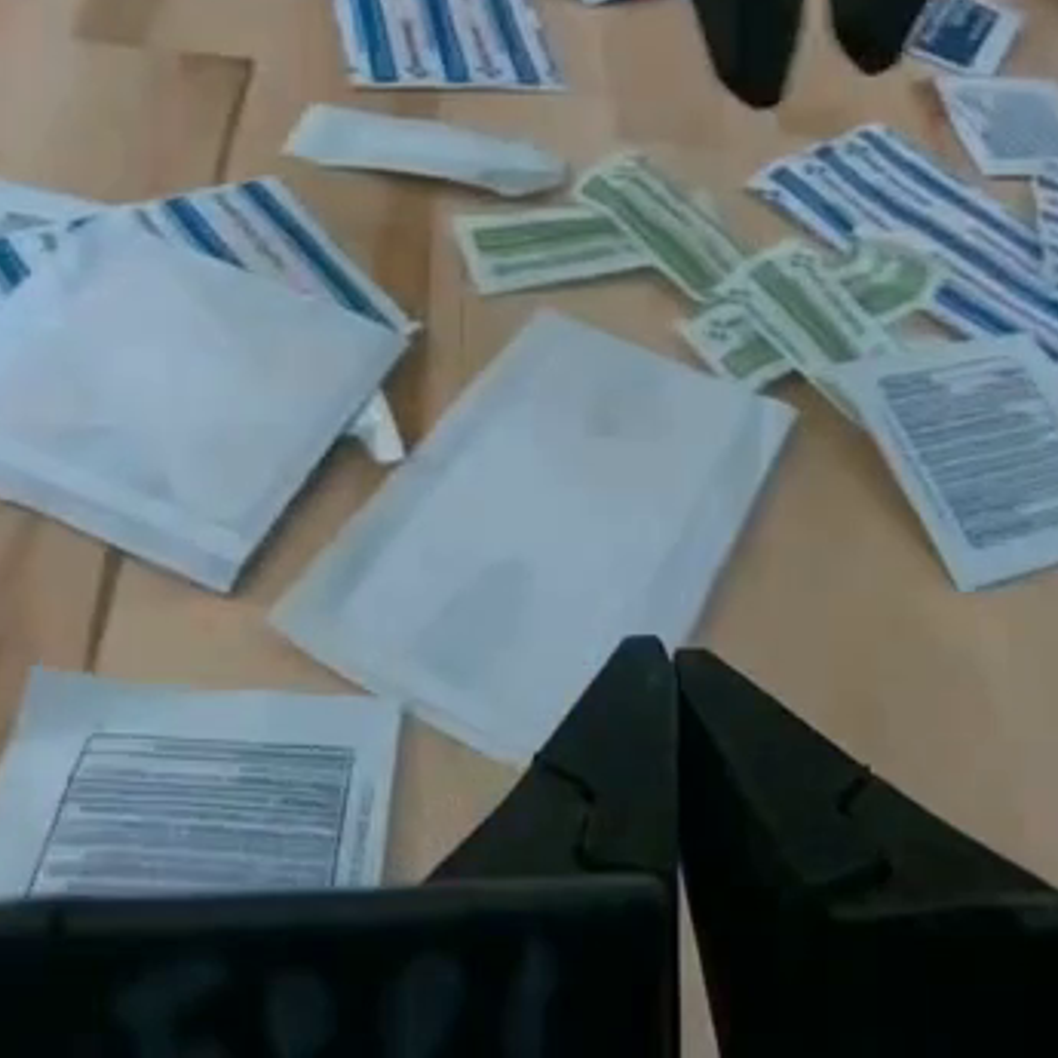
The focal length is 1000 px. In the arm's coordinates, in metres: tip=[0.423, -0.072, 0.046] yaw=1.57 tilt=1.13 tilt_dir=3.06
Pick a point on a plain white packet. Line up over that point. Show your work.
Plain white packet: pixel (535, 522)
Where the gripper would land: (629, 821)
Gap right in the picture ≈ -0.015 m
Gap up in the picture ≈ 0.049 m
Picture right, in the arm's axes = (cos(yaw), sin(yaw)) = (cos(1.57), sin(1.57)) = (0.001, 1.000)
Picture up, in the arm's axes = (-sin(yaw), cos(yaw)) = (-1.000, 0.001)
Move = gap right * picture right + gap up * picture up = -0.015 * (0.001, 1.000) + 0.049 * (-1.000, 0.001) = (-0.049, -0.015) m
New position = tip + move = (0.423, -0.072) + (-0.049, -0.015) = (0.374, -0.087) m
Length of the move = sqrt((-0.049)^2 + (-0.015)^2) = 0.051 m
Lined up before moving (within 0.02 m)? 0.051 >= 0.02, so no
